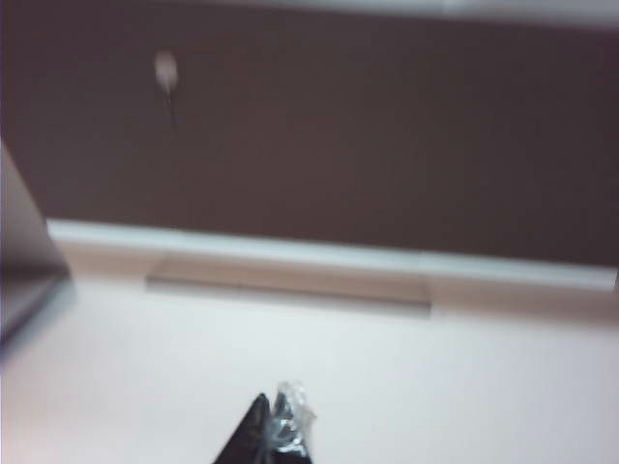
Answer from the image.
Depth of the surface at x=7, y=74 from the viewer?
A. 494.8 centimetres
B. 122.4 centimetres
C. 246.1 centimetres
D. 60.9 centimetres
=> D.
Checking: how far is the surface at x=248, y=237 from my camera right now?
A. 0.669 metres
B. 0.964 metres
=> A.
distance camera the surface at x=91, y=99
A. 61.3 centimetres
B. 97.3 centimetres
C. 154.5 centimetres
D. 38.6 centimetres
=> A.
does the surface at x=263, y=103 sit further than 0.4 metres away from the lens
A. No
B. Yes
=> B.
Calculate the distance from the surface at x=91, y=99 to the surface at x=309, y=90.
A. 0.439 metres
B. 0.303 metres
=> B.
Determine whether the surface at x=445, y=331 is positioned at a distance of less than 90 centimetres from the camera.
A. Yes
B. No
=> A.
